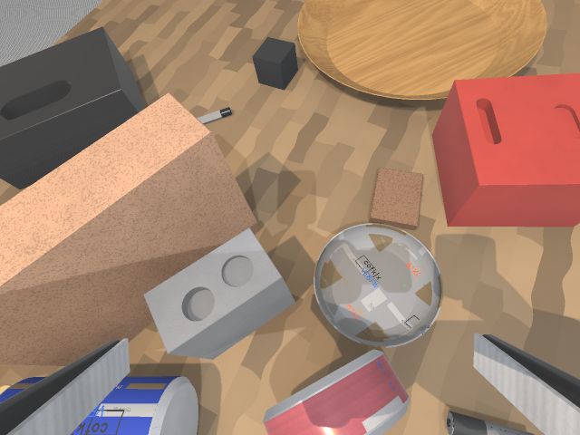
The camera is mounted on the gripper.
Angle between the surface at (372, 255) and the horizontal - 0 deg
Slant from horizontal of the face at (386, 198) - 0 deg
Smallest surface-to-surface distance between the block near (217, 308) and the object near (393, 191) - 0.096 meters
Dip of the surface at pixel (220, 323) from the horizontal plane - 89 deg
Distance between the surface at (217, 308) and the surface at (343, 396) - 0.086 meters
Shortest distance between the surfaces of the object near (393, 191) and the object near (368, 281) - 0.016 meters
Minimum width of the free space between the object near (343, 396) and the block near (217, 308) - 0.055 meters
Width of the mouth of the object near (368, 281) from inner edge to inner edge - 0.094 meters
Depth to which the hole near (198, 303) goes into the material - 0.009 meters
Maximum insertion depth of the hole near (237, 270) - 0.004 meters
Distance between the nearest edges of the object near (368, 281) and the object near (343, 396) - 0.005 meters
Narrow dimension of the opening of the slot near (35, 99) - 0.033 meters
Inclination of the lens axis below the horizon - 63 deg
